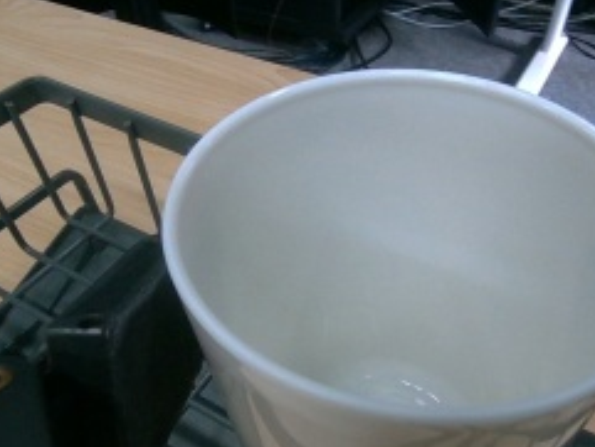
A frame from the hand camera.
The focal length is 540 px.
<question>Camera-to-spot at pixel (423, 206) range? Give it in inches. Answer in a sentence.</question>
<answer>The spot at pixel (423, 206) sits about 4.2 inches away.</answer>
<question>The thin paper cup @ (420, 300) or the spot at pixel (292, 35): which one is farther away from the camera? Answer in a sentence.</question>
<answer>It's the spot at pixel (292, 35).</answer>
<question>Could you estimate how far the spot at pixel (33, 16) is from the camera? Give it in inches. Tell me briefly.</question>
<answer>Estimated at 19.1 inches.</answer>
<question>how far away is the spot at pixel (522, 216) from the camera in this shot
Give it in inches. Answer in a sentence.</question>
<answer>It's 3.7 inches away.</answer>
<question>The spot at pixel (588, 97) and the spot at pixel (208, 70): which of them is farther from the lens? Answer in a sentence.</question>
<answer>I'd go with the spot at pixel (588, 97).</answer>
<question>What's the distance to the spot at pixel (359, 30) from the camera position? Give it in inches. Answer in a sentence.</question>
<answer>It's about 68.0 inches away.</answer>
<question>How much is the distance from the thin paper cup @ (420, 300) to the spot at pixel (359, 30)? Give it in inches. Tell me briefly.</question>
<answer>Approximately 68.3 inches.</answer>
